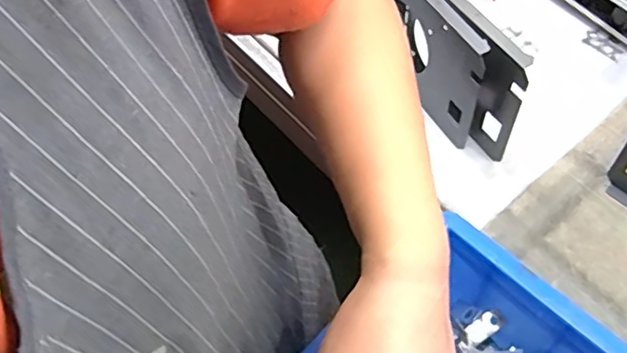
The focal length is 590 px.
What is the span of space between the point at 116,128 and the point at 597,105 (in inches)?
24.53

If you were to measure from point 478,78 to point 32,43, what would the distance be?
0.434 m

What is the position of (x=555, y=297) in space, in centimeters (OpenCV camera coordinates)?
(17.1, 8.5, 39.9)

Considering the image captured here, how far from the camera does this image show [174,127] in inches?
9.22

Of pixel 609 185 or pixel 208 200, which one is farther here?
pixel 609 185

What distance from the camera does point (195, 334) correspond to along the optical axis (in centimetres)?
28.9

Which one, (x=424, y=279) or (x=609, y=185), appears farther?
(x=609, y=185)

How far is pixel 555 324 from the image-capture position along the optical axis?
0.400m

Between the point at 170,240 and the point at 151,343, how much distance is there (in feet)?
0.187

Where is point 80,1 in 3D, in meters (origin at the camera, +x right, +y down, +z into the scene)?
(-0.072, -0.055, 0.195)

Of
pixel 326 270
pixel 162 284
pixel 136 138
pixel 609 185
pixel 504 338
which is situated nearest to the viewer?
pixel 136 138

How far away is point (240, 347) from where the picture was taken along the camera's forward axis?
35.0cm

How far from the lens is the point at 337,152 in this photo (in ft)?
0.996

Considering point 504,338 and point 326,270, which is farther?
point 326,270

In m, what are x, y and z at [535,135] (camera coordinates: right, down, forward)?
(0.258, -0.048, 0.652)

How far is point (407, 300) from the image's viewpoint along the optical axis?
0.267 m

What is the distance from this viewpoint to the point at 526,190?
611 millimetres

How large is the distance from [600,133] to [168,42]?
1.874ft

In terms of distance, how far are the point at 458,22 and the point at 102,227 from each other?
1.390 feet

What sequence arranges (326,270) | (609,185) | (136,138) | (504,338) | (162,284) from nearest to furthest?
(136,138), (162,284), (504,338), (609,185), (326,270)

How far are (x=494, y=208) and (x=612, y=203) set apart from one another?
131mm

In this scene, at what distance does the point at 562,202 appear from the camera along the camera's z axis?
1.979ft

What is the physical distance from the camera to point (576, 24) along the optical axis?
2.435 ft
